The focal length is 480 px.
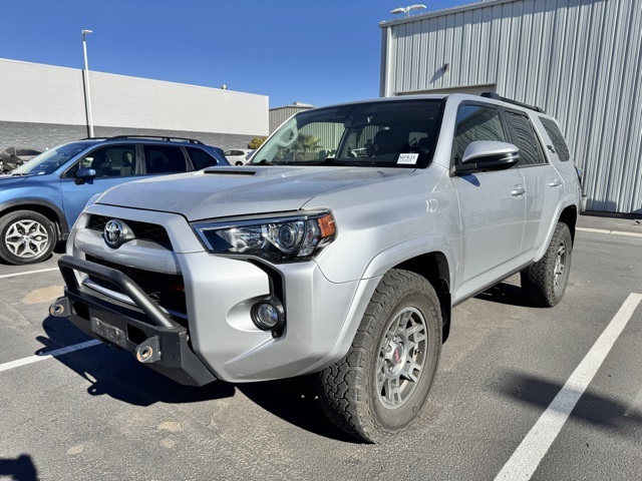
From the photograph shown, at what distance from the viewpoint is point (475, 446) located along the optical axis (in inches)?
98.9

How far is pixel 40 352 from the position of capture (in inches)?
145

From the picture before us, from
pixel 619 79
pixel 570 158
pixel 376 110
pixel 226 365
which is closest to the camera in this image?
pixel 226 365

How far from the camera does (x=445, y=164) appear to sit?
294 centimetres

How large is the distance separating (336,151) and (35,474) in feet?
8.79

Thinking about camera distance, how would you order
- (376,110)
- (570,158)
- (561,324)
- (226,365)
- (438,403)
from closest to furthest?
(226,365) → (438,403) → (376,110) → (561,324) → (570,158)

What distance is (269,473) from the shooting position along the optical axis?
90.7 inches

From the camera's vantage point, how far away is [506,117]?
3996 millimetres

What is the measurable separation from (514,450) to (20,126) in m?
34.6

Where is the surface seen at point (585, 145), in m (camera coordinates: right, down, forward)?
(6.84, -2.45, 12.39)

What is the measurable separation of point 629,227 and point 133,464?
11.3m

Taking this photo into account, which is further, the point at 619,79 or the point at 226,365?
the point at 619,79

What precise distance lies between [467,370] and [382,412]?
47.9 inches

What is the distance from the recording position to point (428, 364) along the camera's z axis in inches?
109

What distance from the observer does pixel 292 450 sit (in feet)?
8.14

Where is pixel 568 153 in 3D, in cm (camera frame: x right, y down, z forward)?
(270, -95, 522)

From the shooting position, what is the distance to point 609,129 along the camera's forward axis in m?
12.0

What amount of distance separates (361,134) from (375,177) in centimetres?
102

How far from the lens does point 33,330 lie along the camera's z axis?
4133 mm

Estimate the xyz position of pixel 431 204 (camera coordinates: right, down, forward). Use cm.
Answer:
(62, -20, 268)

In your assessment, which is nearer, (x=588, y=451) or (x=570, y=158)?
(x=588, y=451)

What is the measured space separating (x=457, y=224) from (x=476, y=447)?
4.07 feet
